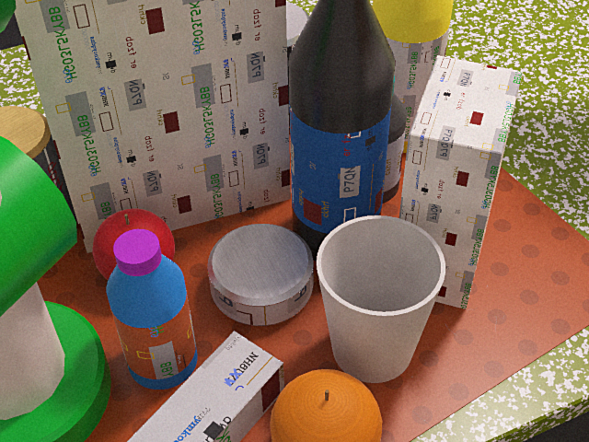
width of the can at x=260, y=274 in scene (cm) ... 8.2
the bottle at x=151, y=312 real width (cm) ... 5.2
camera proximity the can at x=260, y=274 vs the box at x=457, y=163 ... box
